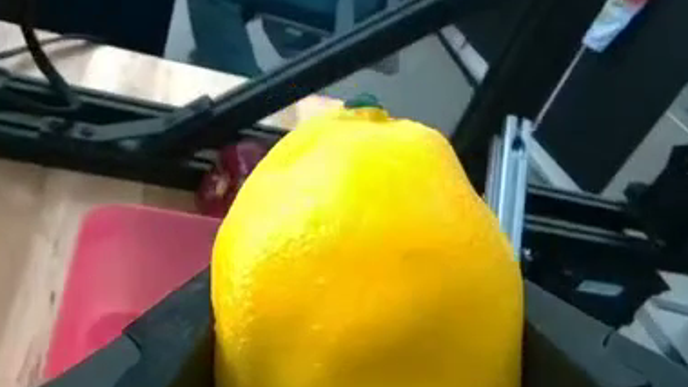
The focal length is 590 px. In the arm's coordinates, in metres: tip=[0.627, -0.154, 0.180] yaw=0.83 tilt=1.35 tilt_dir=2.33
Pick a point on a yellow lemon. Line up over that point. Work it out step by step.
Yellow lemon: pixel (365, 307)
Where the gripper would land: (354, 289)
Gap right in the image ≈ -0.009 m
Gap up in the image ≈ -0.029 m
Image right, in the arm's axes = (cos(yaw), sin(yaw)) = (cos(0.83), sin(0.83)) = (0.675, 0.738)
Image up, in the arm's axes = (-sin(yaw), cos(yaw)) = (-0.738, 0.675)
Move = gap right · image right + gap up · image up = -0.009 · (0.675, 0.738) + (-0.029) · (-0.738, 0.675) = (0.015, -0.026) m
New position = tip + move = (0.627, -0.154) + (0.015, -0.026) = (0.642, -0.180) m
Length of the move = √(0.015² + (-0.026)²) = 0.030 m
Lined up before the move (within 0.02 m)? 0.030 ≥ 0.02, so no
